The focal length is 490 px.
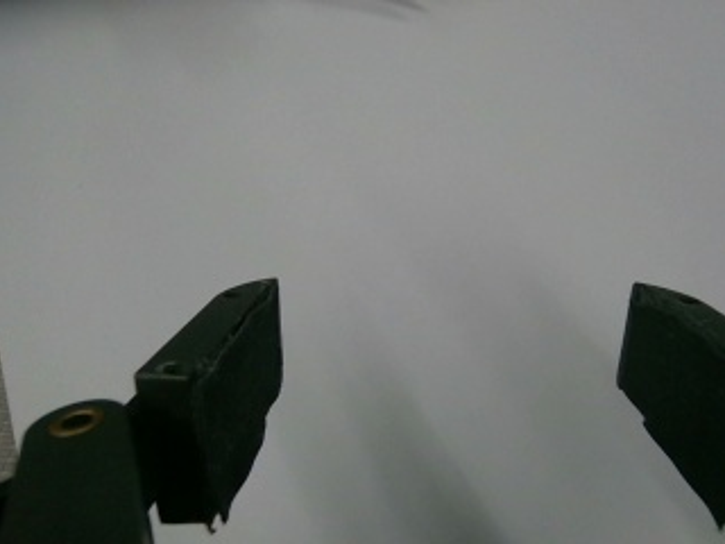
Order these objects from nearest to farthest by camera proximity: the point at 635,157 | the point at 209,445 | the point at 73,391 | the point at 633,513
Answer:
the point at 209,445
the point at 633,513
the point at 73,391
the point at 635,157

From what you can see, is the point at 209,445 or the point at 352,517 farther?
the point at 352,517

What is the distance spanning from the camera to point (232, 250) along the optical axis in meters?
0.21

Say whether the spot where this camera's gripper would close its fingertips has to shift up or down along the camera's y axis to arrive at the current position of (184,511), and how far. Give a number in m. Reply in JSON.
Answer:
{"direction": "down", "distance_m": 0.028}

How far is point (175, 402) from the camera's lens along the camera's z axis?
0.07m

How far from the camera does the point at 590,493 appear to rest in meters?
0.14

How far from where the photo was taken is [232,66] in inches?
11.83

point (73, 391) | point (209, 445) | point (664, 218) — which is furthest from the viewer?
point (664, 218)

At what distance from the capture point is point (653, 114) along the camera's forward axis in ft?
0.79

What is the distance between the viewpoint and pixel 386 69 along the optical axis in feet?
0.94

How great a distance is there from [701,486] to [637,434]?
0.274 ft

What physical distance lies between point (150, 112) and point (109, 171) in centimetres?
4.8

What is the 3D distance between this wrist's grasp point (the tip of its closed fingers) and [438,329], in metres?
0.07

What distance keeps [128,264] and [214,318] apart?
0.487 ft

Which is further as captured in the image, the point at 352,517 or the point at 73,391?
the point at 73,391

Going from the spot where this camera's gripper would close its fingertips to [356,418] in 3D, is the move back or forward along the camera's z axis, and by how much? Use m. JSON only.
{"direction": "forward", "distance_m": 0.053}

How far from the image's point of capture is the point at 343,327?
0.608ft

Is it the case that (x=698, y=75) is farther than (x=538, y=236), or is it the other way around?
(x=698, y=75)

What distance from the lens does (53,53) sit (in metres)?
0.32

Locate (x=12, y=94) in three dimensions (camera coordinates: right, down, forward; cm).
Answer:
(-20.0, -10.2, 29.9)

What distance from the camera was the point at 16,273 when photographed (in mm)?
217

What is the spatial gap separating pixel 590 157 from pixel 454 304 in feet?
0.35

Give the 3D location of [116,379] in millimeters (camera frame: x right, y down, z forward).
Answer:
(-87, 38, 181)

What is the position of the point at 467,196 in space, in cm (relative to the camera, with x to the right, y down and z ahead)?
(4.8, -3.4, 21.9)

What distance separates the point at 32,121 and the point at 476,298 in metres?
0.26

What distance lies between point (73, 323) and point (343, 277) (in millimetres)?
105

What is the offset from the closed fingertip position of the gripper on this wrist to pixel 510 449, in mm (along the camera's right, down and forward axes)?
(29, 50, 41)
